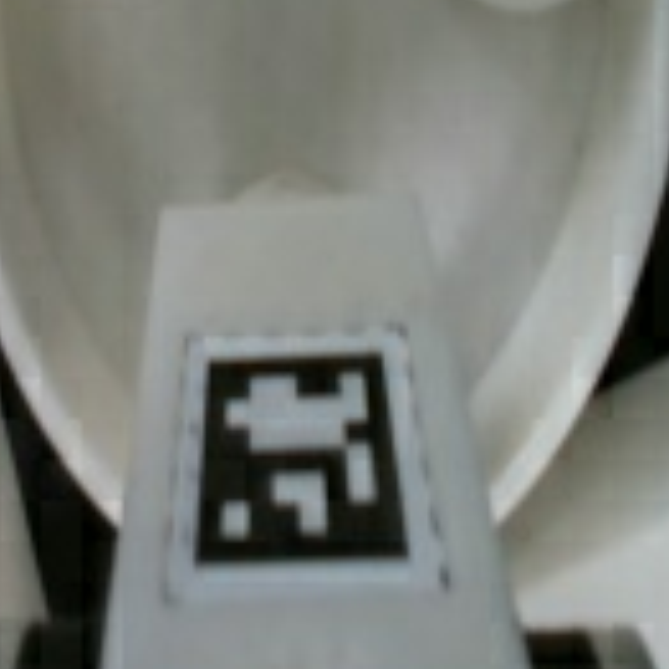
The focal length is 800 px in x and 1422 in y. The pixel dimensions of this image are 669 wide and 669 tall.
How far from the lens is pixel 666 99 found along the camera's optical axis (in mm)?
115

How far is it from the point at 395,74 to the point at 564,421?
39mm

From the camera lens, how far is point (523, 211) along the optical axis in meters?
0.131

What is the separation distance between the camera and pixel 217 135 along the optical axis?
0.129 meters

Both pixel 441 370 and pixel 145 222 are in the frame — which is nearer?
pixel 441 370

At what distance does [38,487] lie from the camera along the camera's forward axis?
146 millimetres

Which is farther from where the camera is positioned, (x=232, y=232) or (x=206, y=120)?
(x=206, y=120)

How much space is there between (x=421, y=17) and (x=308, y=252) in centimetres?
4.8

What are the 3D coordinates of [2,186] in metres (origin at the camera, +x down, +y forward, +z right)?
(-0.013, 0.118, -0.051)

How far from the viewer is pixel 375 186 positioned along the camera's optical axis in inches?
5.22

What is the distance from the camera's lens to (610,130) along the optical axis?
0.122 m

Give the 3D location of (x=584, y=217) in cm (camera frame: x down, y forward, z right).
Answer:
(-1.0, 12.5, 3.7)

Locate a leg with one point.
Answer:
(298, 451)

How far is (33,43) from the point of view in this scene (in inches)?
4.83

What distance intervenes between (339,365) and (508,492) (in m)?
0.052

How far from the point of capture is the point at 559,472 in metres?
0.139
